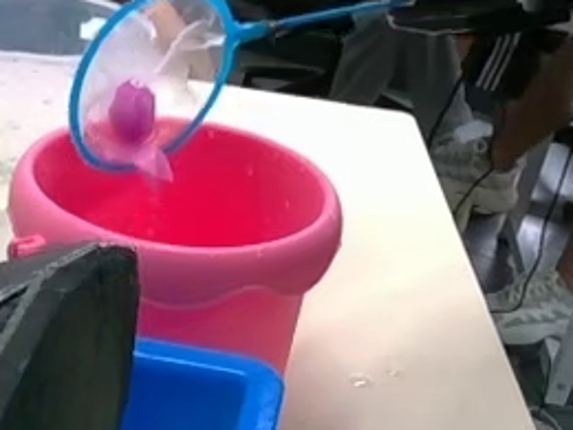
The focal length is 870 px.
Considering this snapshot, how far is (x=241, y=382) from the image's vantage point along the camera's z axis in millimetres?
238

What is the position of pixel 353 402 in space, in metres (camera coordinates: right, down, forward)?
(0.029, 0.081, 0.371)

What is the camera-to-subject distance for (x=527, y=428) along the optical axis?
374 mm

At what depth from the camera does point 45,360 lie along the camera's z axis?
0.070 metres

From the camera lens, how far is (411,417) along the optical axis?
36.9 centimetres

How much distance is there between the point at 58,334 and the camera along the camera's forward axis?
73 mm

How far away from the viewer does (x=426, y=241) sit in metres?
0.521

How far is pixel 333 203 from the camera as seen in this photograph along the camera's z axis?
1.036ft

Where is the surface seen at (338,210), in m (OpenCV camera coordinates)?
(0.019, -0.001, 0.315)

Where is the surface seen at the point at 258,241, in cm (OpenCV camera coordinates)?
(-1.1, 1.1, 36.0)

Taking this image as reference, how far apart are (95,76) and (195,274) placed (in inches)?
3.45

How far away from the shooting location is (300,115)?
68.2 cm

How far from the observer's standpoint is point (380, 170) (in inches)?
23.90
